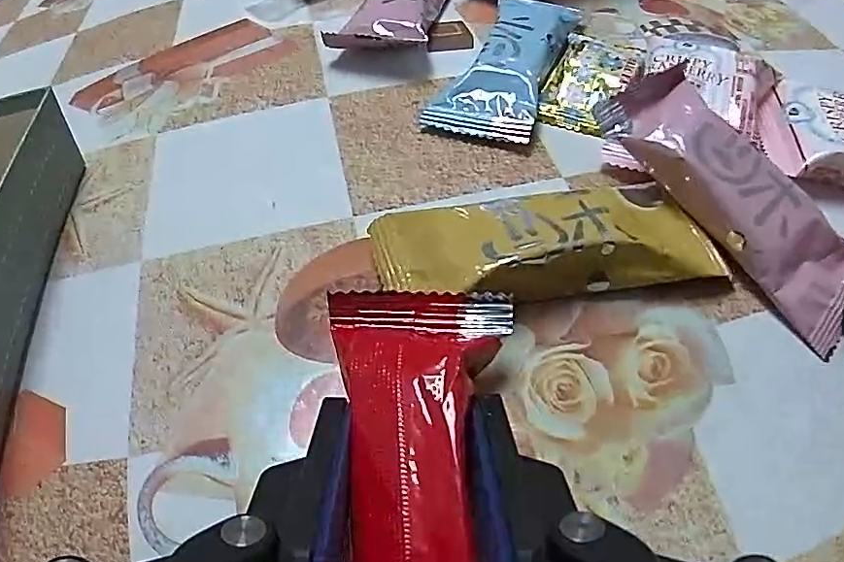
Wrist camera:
xyz of the yellow packet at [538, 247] relative to the camera, in centimeters, axes x forward, y left, z up.
(13.9, -3.1, 0.5)
